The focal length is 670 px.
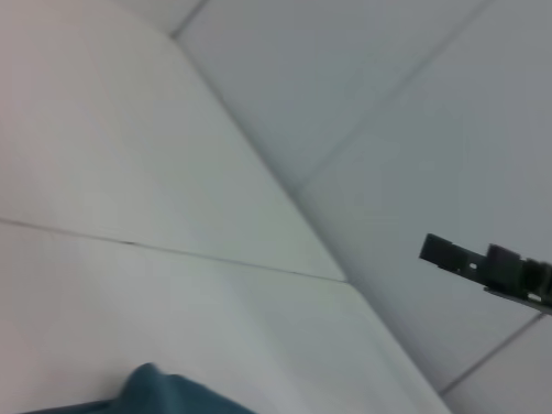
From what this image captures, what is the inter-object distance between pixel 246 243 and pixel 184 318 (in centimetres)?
23.7

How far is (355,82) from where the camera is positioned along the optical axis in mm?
1062

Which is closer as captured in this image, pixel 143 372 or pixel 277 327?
pixel 143 372

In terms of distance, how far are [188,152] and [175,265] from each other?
28.1 centimetres

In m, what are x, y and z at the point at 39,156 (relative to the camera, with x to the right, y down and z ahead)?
(-0.202, -0.042, 0.580)

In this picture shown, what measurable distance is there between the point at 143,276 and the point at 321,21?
26.73 inches

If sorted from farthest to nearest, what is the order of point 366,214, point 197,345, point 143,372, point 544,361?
point 366,214, point 544,361, point 197,345, point 143,372

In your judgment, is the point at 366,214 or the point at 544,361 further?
the point at 366,214

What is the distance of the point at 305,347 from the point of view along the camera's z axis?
0.693 meters

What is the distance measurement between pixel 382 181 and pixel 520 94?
227mm

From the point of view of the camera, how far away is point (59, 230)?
522mm

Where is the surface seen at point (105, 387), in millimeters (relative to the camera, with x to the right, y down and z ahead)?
(-109, 115, 427)

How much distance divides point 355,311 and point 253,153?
1.107 feet

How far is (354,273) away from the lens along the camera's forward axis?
3.324 ft

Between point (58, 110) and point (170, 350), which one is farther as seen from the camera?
point (58, 110)

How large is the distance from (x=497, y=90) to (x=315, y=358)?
490 millimetres

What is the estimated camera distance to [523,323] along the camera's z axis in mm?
884

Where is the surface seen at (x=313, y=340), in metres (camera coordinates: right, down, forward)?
(0.041, 0.146, 0.724)

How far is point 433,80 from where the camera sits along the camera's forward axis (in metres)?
0.997

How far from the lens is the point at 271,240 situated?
33.82 inches

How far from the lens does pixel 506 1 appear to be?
96.0 centimetres

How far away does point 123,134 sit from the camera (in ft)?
2.474

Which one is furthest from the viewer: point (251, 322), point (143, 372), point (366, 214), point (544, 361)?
point (366, 214)
